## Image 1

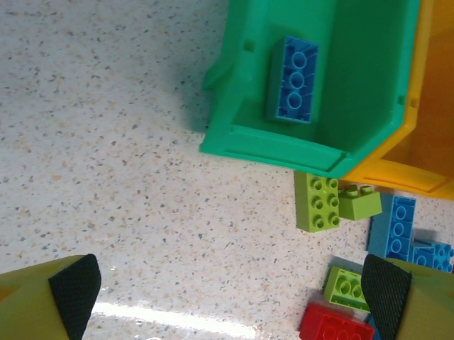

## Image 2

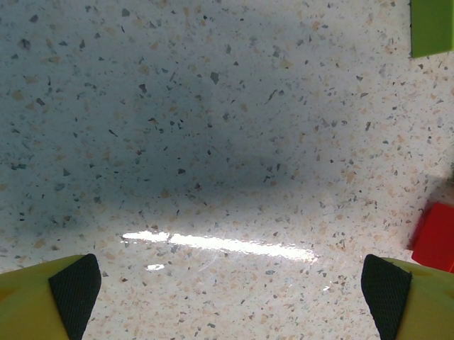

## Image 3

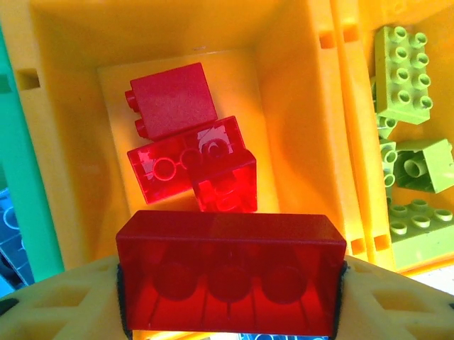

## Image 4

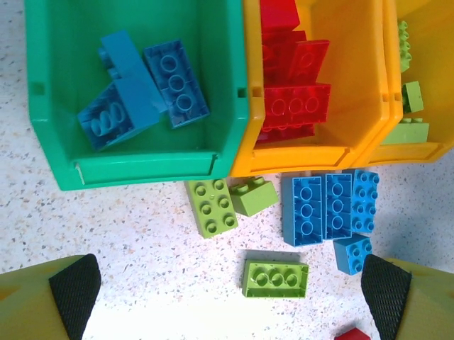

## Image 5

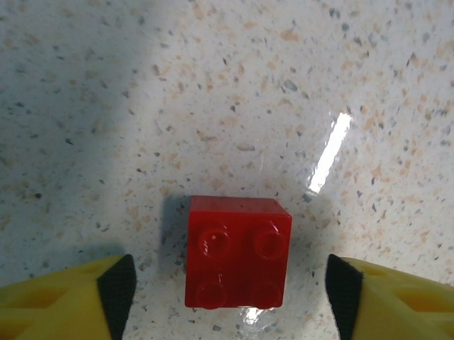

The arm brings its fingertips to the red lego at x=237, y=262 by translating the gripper 0.2 centimeters right, 0.9 centimeters up and 0.4 centimeters back.
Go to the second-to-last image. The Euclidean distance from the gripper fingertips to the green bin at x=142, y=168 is 12.2 centimeters.
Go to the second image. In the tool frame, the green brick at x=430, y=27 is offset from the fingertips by 8.0 centimeters right, 7.4 centimeters up and 5.8 centimeters forward.
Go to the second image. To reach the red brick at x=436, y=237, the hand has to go right.
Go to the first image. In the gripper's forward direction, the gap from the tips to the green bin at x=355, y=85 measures 15.9 centimeters.
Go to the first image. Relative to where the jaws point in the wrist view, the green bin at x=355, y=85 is 3.4 centimeters up.
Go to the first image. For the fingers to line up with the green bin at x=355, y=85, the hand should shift 9.7 centimeters right.
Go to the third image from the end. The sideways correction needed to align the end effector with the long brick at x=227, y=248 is 0.1 centimeters left.
